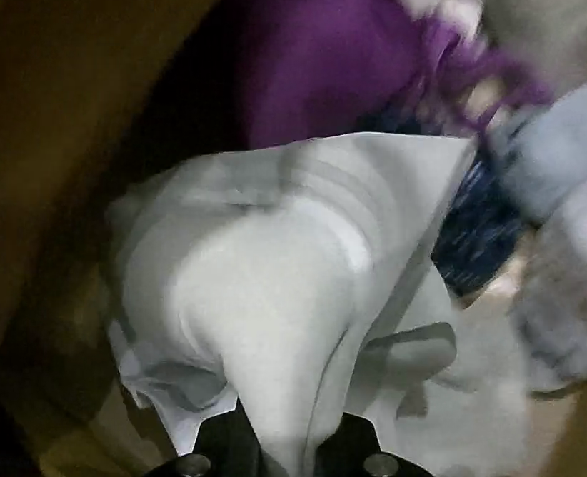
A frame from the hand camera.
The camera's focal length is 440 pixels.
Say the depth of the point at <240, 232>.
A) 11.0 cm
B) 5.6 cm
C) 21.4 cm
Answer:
A
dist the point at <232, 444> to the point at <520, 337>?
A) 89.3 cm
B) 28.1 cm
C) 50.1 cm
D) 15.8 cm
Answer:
D
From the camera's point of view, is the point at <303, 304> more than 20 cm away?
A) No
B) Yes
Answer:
A
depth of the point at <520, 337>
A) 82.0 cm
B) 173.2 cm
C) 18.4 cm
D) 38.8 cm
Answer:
C
